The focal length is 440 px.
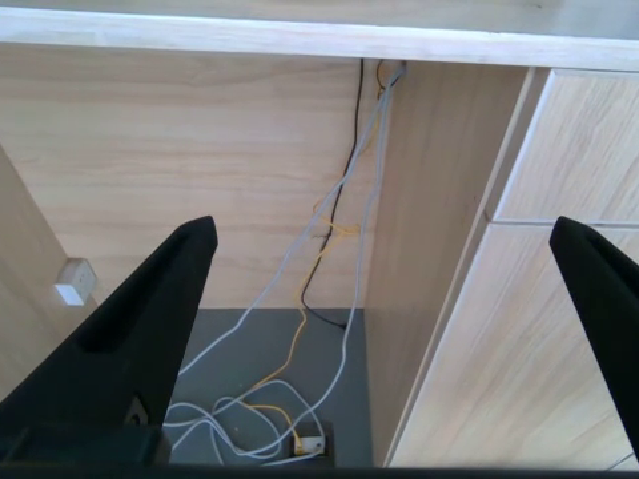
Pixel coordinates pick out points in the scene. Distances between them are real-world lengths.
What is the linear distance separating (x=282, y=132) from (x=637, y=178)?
0.624m

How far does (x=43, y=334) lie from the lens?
3.395 ft

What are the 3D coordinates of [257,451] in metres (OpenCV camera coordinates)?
(-0.139, 0.488, 1.008)

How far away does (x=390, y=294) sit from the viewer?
2.618 ft

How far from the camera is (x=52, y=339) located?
1.070 metres

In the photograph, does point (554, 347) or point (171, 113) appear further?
point (171, 113)

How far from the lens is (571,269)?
0.120 metres

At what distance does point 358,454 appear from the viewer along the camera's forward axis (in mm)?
999

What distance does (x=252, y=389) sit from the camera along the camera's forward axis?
109.6 cm

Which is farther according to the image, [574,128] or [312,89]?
[312,89]

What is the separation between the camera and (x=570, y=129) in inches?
11.85

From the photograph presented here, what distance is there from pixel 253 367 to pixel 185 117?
2.062 feet

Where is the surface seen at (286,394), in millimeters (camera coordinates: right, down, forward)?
(-77, 386, 1086)

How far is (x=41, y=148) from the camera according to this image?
2.965 feet

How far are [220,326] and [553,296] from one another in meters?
0.937

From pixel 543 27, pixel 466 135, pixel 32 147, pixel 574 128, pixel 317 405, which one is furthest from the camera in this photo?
pixel 317 405

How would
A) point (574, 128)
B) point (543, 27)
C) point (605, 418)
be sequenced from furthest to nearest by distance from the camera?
point (605, 418)
point (574, 128)
point (543, 27)

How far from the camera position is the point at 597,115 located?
0.291 m

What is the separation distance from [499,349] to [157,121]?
71.2 cm

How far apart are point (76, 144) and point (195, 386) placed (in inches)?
24.01

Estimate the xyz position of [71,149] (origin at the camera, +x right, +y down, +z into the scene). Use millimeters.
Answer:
(-481, -174, 905)

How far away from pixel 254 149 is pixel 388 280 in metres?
0.363

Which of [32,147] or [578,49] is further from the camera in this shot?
[32,147]
